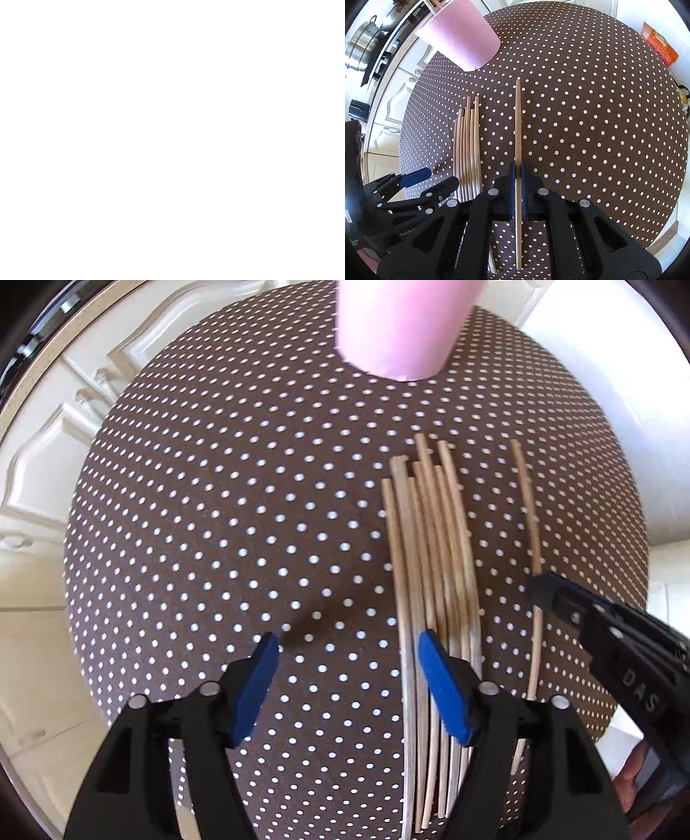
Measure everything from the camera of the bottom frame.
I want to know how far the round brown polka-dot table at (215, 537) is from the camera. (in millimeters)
106 millimetres.
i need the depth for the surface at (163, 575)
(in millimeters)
104 millimetres.
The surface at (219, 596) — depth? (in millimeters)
105 millimetres.
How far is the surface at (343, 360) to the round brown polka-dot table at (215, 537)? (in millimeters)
120 millimetres.
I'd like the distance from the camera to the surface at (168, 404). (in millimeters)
111 millimetres.
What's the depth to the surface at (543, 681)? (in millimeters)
110 millimetres.
